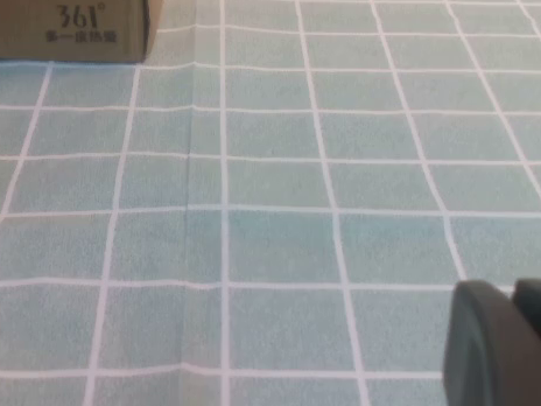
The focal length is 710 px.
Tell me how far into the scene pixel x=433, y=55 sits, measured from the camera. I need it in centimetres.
The camera is 44.6 centimetres from pixel x=433, y=55.
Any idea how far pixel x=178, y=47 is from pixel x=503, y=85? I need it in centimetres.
Roughly 19.5 centimetres in a straight line.
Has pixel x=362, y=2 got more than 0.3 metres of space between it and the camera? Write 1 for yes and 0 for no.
1
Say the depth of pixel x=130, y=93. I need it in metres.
Its depth is about 0.396 metres.
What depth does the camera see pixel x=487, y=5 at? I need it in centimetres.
Maybe 49.9 centimetres.
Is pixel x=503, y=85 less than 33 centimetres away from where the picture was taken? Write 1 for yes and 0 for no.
0
